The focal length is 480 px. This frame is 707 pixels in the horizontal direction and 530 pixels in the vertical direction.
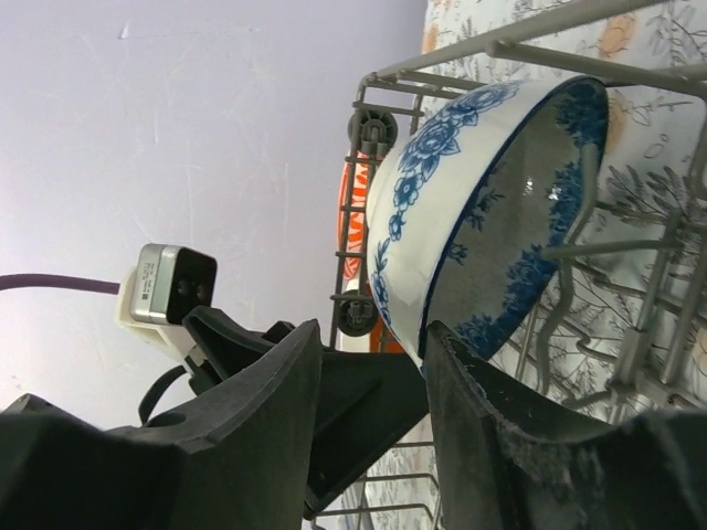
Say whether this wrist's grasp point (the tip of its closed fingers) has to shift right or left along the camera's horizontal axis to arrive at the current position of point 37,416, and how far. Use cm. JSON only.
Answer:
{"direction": "left", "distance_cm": 2.9}

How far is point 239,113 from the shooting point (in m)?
0.499

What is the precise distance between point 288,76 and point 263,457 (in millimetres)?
478

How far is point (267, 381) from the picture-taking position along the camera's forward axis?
0.093 meters

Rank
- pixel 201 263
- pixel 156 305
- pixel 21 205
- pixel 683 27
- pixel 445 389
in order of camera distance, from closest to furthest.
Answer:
pixel 445 389, pixel 683 27, pixel 156 305, pixel 201 263, pixel 21 205

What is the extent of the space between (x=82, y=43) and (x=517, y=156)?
17.47 inches

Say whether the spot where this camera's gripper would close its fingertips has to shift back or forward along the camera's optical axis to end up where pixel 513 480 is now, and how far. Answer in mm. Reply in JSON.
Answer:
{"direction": "back", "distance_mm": 96}

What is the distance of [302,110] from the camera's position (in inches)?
19.99

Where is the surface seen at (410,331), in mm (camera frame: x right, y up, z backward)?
(17, -20, -141)

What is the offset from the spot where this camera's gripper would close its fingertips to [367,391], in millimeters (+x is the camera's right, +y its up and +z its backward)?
(0, -33, -51)

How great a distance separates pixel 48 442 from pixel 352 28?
1.707 feet

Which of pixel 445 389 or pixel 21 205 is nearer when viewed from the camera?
pixel 445 389

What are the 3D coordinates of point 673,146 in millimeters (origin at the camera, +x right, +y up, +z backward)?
(118, 44, -170)

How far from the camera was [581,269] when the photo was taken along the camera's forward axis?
0.213m

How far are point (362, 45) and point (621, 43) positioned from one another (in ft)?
1.120

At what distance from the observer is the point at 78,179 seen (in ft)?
1.628

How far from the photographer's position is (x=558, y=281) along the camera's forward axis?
217 mm

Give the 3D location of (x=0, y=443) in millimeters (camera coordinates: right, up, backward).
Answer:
(-24, -12, -33)

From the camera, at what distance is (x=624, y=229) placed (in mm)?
190

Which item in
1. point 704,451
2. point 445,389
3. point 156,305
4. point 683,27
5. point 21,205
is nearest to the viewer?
point 704,451

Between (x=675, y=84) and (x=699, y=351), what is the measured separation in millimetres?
89

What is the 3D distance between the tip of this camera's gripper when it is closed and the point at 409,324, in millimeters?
14

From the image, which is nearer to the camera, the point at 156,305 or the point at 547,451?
the point at 547,451

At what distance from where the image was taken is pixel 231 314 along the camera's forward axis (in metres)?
0.575

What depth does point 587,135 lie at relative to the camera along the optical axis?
172mm

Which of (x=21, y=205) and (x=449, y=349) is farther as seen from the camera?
(x=21, y=205)

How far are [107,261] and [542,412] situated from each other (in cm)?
54.6
